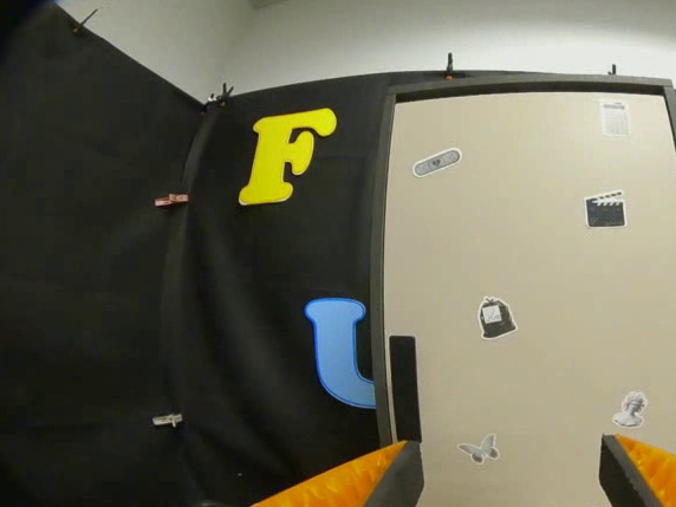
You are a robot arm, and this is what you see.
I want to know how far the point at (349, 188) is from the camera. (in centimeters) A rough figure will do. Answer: 99 centimeters
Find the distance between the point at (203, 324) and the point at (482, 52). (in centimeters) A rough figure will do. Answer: 121 centimeters
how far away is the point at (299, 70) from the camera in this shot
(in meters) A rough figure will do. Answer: 1.19 meters
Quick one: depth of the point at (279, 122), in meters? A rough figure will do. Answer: 1.10 meters
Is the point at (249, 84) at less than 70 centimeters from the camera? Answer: No
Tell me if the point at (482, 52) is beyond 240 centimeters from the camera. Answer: No
